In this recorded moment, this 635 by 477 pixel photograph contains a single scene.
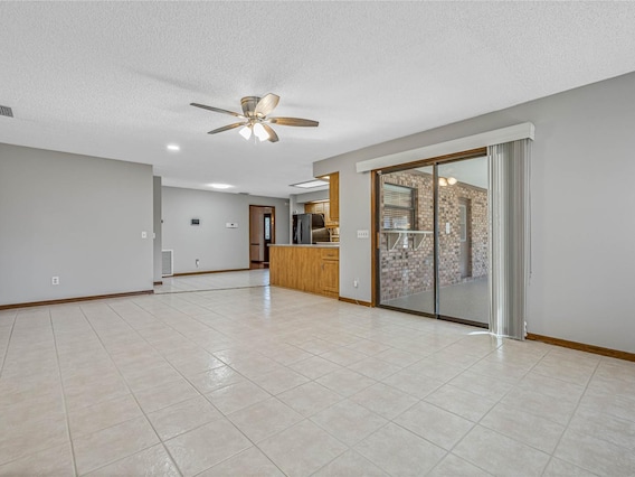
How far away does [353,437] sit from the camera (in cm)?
165

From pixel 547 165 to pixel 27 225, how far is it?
22.5ft

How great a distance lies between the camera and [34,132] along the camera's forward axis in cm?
419

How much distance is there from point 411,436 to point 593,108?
3.17 meters

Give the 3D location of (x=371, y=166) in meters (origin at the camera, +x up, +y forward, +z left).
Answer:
(1.07, 4.73, -0.81)

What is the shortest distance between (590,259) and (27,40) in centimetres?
478

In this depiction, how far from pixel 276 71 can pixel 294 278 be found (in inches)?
176

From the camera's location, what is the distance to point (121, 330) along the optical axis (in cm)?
358

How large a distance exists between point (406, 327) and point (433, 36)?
9.43ft

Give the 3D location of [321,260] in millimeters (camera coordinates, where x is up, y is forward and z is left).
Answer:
(-401, 5843, -74)

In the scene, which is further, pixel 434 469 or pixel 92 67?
pixel 92 67

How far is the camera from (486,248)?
3.59 m

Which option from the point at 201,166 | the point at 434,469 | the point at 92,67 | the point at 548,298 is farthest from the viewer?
the point at 201,166

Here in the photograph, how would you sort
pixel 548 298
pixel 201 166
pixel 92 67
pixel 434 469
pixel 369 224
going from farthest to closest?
pixel 201 166, pixel 369 224, pixel 548 298, pixel 92 67, pixel 434 469

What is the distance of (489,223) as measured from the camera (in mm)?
3435

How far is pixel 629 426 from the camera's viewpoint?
1739 mm

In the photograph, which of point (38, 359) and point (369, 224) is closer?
point (38, 359)

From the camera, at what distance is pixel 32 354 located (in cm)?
287

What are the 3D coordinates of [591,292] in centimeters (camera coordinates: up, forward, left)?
(-49, 284, -247)

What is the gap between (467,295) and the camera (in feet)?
15.2

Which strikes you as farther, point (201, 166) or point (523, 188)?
point (201, 166)

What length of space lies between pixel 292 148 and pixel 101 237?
3.61m

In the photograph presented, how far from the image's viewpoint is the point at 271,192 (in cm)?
967
